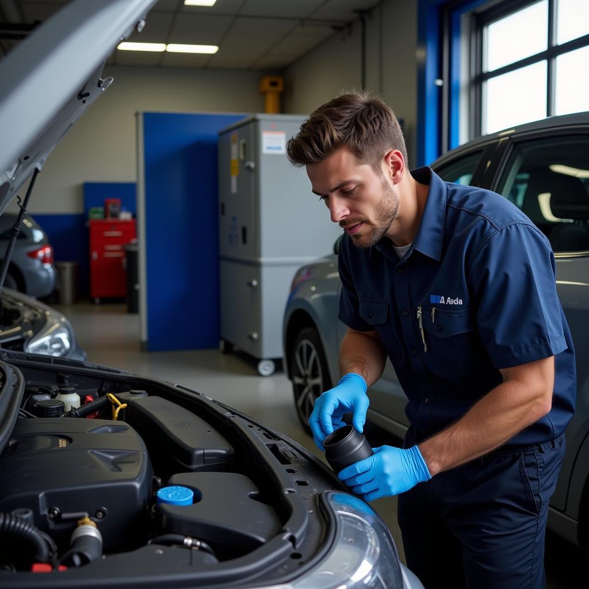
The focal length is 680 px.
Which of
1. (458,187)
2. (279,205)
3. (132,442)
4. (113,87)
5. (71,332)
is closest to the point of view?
(132,442)

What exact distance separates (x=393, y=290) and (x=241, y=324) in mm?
4452

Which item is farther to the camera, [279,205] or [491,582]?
[279,205]

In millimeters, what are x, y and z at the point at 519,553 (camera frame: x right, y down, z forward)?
(490, 562, 1469)

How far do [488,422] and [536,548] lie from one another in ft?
1.15

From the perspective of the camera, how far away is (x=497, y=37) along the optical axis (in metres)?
6.30

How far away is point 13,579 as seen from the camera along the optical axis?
0.88 metres

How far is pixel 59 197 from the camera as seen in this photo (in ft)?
37.8

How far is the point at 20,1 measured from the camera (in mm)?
7879

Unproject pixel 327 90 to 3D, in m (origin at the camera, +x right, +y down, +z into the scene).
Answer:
(0.47, -2.90, 9.58)

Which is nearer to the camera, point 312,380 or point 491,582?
point 491,582

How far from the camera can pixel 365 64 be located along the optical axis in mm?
8344

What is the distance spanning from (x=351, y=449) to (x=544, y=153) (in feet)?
5.06

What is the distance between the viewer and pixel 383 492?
1.37 m

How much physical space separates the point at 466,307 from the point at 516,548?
534 mm

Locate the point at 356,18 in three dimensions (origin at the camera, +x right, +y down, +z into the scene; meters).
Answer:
(0.78, -3.46, 8.47)

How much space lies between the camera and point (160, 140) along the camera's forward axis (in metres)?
6.45

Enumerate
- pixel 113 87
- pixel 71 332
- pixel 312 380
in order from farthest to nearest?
pixel 113 87, pixel 312 380, pixel 71 332

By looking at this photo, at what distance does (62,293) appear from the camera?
35.9 feet

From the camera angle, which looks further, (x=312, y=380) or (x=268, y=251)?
(x=268, y=251)

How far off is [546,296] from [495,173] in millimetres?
1230

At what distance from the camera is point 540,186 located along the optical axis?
96.2 inches

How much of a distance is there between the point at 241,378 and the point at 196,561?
15.0ft
